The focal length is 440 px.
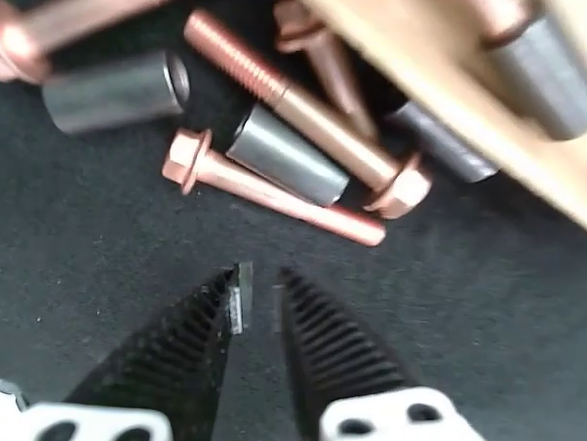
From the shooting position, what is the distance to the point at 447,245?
153 millimetres

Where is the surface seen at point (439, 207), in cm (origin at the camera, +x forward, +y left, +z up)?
(14.6, -4.8, 0.4)

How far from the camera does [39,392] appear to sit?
8.25 inches

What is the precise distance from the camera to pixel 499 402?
188mm

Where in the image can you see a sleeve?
(539, 52)

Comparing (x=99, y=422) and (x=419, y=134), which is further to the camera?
(x=419, y=134)

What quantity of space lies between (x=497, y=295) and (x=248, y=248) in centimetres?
9.1

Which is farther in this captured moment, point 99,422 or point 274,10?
point 274,10

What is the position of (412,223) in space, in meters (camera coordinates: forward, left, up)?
(0.150, -0.040, -0.001)

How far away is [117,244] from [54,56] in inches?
2.60

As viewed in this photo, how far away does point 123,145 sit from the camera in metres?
0.14

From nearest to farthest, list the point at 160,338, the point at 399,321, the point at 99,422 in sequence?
the point at 99,422 → the point at 160,338 → the point at 399,321

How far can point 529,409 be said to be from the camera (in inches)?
7.42

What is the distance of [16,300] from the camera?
18.2 centimetres

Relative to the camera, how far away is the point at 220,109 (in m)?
0.14

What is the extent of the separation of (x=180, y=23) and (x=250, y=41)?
0.066 feet

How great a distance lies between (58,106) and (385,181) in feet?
0.32

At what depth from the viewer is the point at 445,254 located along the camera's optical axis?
155 millimetres
